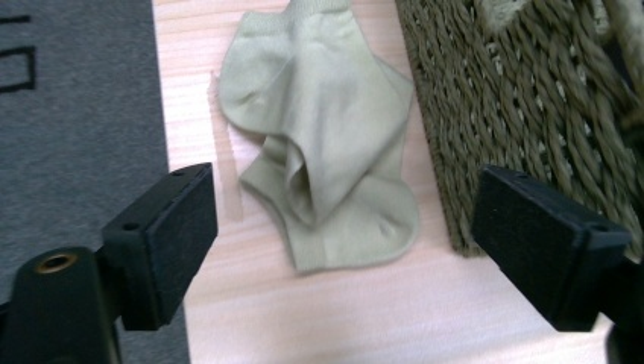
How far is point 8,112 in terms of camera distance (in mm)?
804

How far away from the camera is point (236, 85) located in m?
0.183

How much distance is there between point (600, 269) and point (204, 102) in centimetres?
18.7

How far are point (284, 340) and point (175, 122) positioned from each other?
5.26 inches

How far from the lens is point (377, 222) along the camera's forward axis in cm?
18.0

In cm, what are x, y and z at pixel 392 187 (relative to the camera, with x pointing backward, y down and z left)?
(-18.5, 0.3, -3.9)

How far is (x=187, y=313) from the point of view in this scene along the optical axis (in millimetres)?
168

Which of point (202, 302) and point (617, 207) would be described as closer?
point (617, 207)

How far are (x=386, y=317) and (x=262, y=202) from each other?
91 mm

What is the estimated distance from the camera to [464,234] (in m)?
0.172

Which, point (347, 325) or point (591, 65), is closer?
point (591, 65)

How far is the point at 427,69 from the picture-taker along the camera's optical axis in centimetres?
18.7

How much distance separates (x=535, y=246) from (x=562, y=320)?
0.64 inches

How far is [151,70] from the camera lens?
0.849 m

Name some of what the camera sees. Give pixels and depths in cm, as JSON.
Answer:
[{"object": "woven basket", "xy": [518, 114], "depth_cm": 12.6}, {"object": "pale green sock", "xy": [324, 144], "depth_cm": 15.9}]

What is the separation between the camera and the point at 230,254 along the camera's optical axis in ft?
0.573

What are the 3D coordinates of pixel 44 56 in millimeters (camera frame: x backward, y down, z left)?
(-838, -322, 710)
